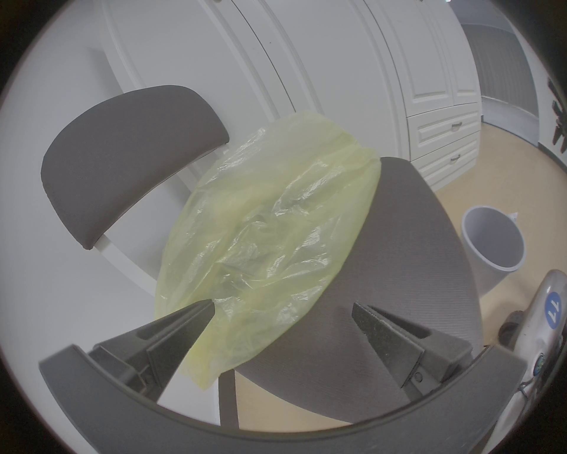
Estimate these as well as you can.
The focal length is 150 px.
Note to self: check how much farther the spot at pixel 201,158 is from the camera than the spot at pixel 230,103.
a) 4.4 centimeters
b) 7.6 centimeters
b
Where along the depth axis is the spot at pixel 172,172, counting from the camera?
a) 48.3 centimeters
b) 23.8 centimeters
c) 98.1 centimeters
b
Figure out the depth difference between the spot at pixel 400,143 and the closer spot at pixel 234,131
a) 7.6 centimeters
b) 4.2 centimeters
a
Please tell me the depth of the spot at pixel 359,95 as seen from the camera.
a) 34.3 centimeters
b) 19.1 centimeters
a
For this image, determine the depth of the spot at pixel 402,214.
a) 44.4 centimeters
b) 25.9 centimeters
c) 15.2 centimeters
c
